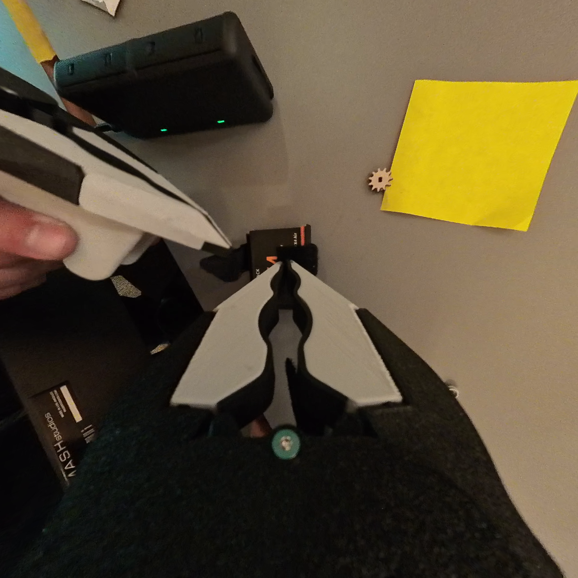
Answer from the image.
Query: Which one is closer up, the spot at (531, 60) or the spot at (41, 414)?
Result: spot at (531, 60)
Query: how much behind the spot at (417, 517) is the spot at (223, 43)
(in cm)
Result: 7.6
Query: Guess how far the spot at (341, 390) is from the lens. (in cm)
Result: 6.6
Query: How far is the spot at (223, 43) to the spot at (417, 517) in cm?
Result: 18.4
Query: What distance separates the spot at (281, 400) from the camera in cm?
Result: 19.1
